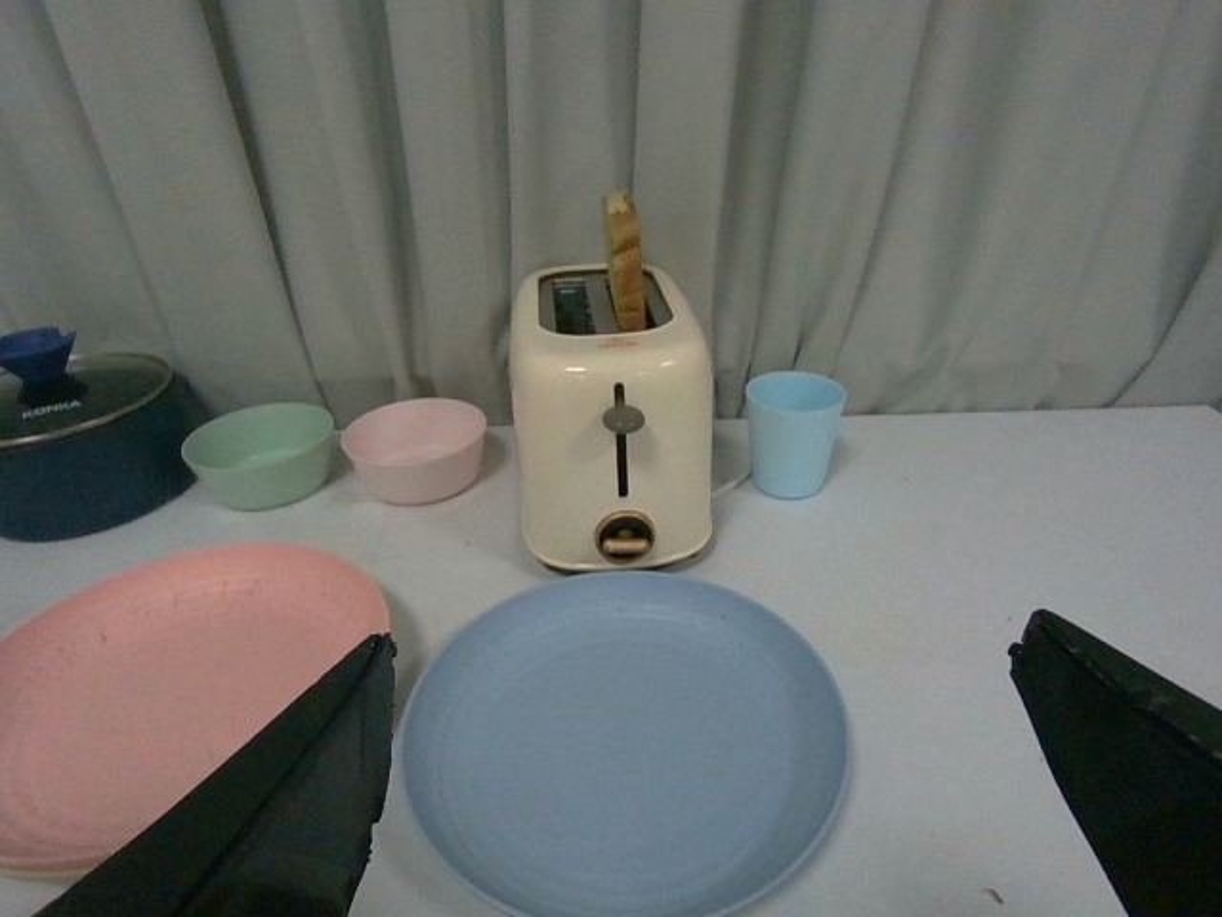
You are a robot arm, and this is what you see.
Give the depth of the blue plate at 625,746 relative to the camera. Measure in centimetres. 39.5
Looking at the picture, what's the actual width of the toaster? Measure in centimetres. 12.5
